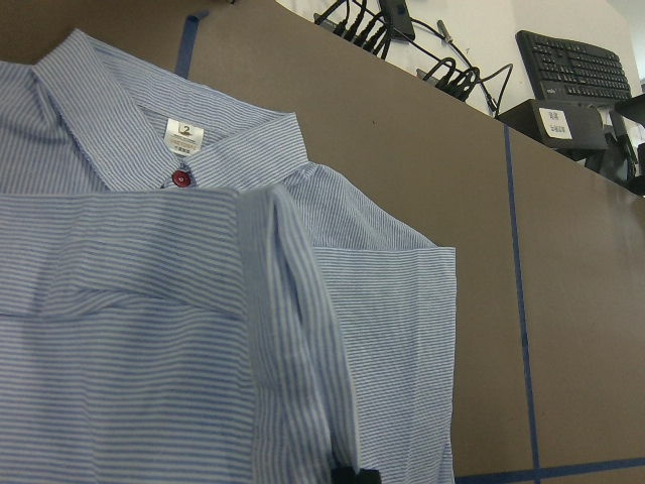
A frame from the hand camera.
Query: What depth would a depth sensor at the camera report for the spot at (122, 71)?
Result: 12.5 inches.
Query: Not the pixel distance, the real one: how far is the spot at (210, 334) from the spot at (373, 39)?
Result: 18.1 inches.
Query: is the spot at (98, 404) further away than 15 inches from cam
Result: No.
Query: Estimate the distance that separates the spot at (8, 417) and the spot at (118, 334).
Result: 2.5 inches.
Query: What's the camera's distance to the spot at (8, 417)?
Result: 9.2 inches.
Query: Relative to the camera, is the spot at (210, 334) farther off than the spot at (403, 439)?
Result: No.
Query: Quick sanity check: the spot at (373, 39) more than 30 inches out from the camera?
Result: No.
Query: From the camera, how far is the spot at (118, 334)?
Result: 9.9 inches.
